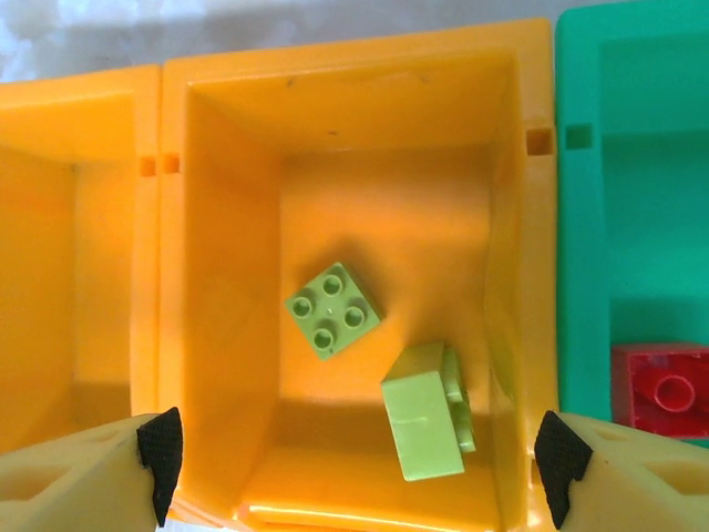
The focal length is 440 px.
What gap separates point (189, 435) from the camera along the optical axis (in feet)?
0.46

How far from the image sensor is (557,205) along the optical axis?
0.12 meters

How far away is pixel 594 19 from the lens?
0.373 ft

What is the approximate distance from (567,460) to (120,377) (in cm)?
22.5

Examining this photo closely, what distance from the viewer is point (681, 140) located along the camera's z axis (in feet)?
0.58

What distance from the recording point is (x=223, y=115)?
158 mm

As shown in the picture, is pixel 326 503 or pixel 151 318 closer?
pixel 151 318

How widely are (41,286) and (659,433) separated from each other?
28.2cm

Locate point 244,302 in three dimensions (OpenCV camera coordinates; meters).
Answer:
(-0.045, 0.013, 0.177)

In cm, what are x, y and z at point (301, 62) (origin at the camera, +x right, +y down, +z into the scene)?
(-1.6, -6.3, 13.1)

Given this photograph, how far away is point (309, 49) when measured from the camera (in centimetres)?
13.1

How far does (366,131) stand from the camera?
0.586 feet

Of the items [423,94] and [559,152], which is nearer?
[559,152]

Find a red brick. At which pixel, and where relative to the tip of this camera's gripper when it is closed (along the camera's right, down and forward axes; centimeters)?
(661,390), offset (11.2, 0.8, 6.4)

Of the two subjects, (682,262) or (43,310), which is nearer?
(682,262)

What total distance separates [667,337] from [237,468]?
0.592ft

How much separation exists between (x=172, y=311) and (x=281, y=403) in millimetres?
89

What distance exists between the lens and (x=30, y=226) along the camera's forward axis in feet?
0.70

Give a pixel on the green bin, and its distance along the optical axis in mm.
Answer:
[654,166], 178 mm
